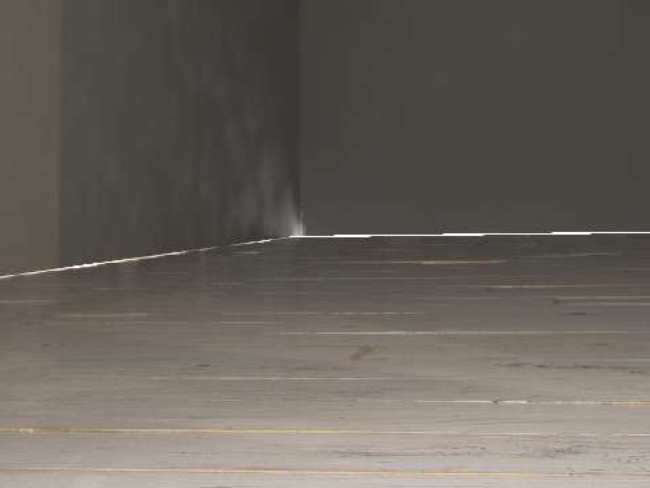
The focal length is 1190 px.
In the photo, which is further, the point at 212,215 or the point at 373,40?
the point at 373,40

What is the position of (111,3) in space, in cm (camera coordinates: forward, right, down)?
(432, -77, -87)

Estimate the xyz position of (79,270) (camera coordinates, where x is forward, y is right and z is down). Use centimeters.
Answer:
(389, -77, 8)

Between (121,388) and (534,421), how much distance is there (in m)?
0.50

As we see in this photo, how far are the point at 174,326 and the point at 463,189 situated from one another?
16.3 ft

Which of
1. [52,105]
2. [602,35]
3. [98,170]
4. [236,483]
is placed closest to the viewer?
[236,483]

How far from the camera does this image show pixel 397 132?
698cm

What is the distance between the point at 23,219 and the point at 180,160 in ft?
4.64

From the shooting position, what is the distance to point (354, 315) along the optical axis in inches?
85.7

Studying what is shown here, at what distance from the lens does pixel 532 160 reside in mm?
6812

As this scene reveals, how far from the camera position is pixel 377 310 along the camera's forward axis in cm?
226

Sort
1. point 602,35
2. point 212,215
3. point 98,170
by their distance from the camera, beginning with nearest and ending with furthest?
point 98,170 < point 212,215 < point 602,35

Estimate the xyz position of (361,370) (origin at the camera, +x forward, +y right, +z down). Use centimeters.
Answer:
(147, 5, 15)

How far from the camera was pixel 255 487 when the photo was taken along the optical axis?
899 mm

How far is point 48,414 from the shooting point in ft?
4.03

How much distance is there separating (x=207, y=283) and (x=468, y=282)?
0.67m

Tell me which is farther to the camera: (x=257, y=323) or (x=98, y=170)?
(x=98, y=170)

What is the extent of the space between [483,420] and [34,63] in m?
2.91

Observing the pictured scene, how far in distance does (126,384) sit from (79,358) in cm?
27

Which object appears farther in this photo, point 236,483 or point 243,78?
point 243,78

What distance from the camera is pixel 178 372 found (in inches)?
59.4

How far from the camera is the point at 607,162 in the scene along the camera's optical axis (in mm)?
6721

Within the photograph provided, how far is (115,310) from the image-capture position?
2.39 metres
